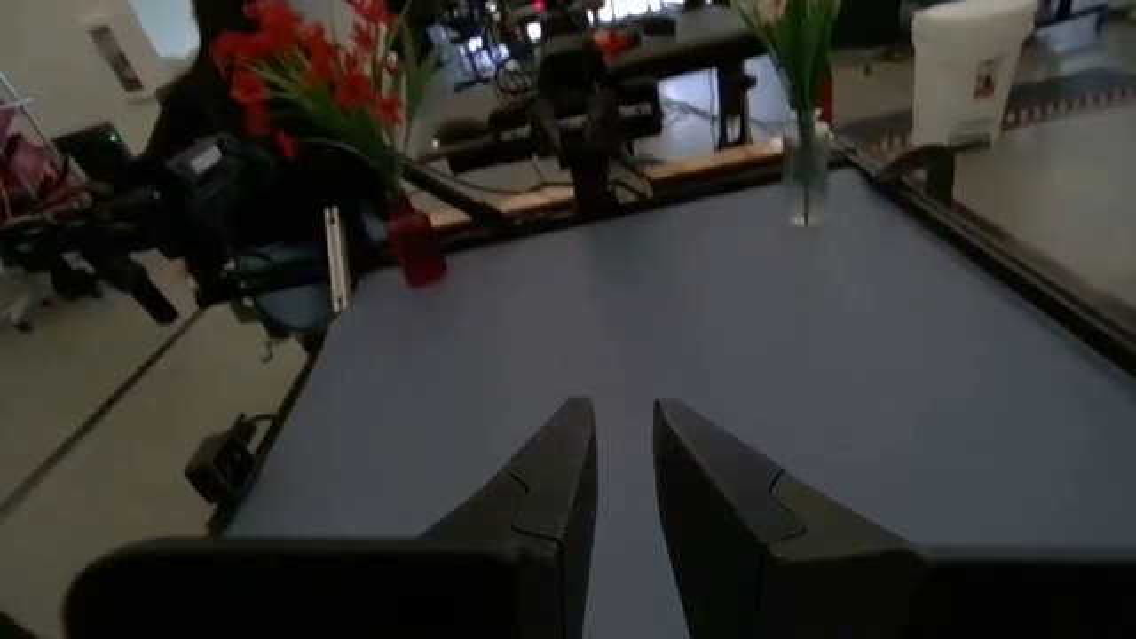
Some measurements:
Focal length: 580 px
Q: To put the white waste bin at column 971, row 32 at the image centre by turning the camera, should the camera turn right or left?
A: Right.
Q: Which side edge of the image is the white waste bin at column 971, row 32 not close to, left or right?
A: Left.
